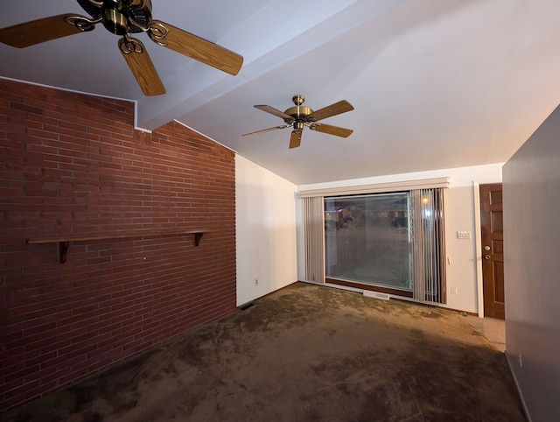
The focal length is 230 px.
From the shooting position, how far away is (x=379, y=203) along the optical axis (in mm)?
4211

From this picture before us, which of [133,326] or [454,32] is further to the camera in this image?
[133,326]

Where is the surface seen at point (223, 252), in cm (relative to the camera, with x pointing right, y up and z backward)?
(-84, -62, -346)

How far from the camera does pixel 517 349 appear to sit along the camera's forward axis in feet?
6.34

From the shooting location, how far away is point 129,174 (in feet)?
8.31

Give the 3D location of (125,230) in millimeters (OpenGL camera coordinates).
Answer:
(-1631, -208, -2469)

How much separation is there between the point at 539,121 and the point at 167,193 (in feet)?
12.8

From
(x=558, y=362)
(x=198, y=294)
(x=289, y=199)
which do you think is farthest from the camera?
(x=289, y=199)

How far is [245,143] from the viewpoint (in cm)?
331

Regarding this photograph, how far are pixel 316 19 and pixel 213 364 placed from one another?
287cm

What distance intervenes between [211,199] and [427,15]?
2864 millimetres

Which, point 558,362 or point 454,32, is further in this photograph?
point 454,32

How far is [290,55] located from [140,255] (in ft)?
8.01

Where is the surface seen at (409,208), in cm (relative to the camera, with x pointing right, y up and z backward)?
(213, 4, -386)

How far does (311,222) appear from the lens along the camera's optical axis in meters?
4.83

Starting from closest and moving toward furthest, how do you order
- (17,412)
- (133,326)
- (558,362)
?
(558,362) < (17,412) < (133,326)

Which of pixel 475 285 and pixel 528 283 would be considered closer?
pixel 528 283

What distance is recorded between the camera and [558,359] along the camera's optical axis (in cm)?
117

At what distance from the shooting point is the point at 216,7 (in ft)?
4.63

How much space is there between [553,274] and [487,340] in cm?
205

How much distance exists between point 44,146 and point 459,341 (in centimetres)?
459

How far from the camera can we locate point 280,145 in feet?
10.7

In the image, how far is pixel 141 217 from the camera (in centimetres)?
260
